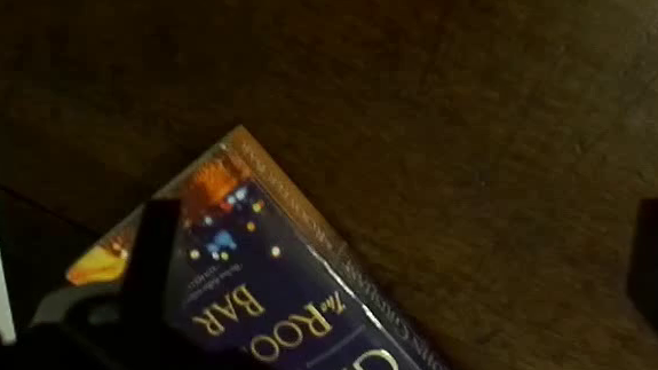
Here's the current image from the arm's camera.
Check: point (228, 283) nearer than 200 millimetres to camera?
no
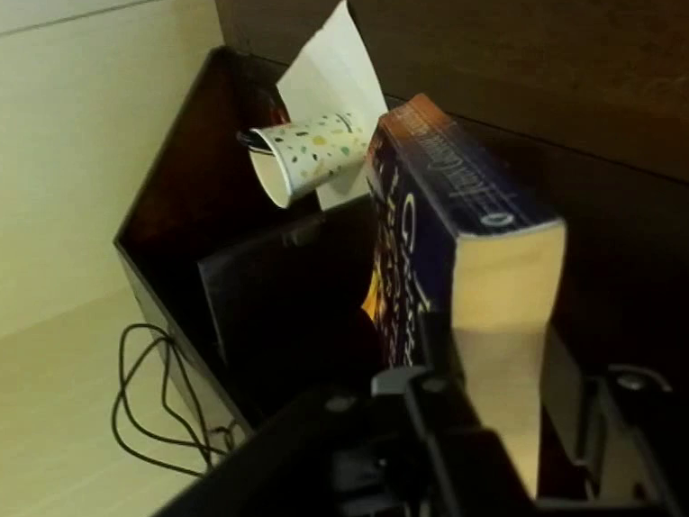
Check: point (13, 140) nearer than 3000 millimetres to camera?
yes
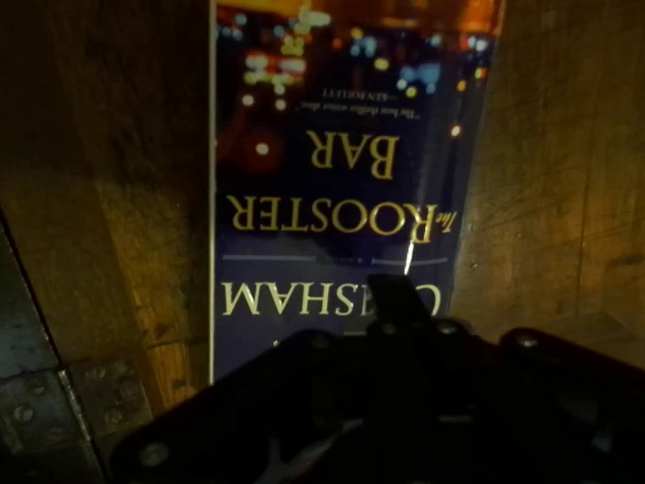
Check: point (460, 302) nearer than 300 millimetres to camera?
yes
